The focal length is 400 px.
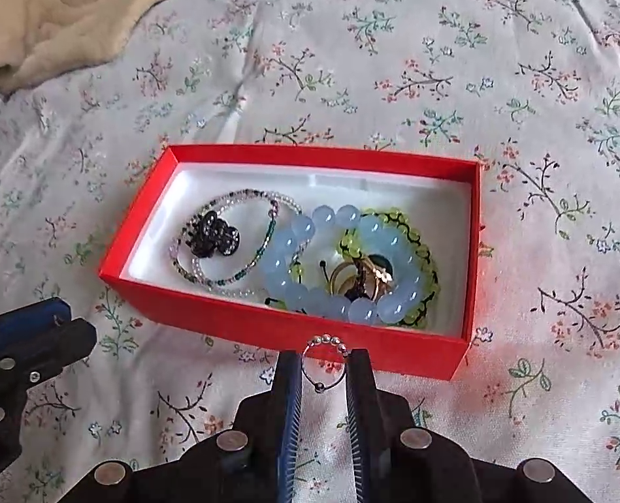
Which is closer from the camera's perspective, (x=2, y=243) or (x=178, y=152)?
(x=178, y=152)

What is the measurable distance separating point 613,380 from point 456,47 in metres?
0.28

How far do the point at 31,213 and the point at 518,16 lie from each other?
1.627ft

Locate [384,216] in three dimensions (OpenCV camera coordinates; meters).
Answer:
(0.037, -0.017, 0.195)

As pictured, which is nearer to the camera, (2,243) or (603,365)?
(603,365)

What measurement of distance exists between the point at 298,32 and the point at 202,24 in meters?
0.13

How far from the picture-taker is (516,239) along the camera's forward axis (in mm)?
209

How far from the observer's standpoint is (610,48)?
247 mm

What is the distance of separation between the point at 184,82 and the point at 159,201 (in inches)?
8.09

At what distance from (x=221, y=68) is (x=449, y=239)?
11.27 inches

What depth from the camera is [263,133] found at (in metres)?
0.29

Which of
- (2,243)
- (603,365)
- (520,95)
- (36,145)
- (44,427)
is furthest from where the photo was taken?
(36,145)

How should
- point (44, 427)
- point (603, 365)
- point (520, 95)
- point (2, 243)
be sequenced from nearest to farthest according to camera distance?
1. point (603, 365)
2. point (44, 427)
3. point (520, 95)
4. point (2, 243)

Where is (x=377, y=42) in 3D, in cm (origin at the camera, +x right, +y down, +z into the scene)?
(5.7, -18.1, 31.0)

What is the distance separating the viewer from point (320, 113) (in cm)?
29.6

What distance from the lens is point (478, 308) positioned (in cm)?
19.5

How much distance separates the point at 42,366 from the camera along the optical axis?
0.13 meters

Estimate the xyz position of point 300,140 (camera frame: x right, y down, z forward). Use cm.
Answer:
(-0.7, -8.0, 28.2)

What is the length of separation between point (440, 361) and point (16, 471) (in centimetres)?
27.1

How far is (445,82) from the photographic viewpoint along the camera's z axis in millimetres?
285

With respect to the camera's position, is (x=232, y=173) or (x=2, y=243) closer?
(x=232, y=173)

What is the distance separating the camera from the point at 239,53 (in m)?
0.35

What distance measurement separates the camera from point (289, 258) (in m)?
0.19
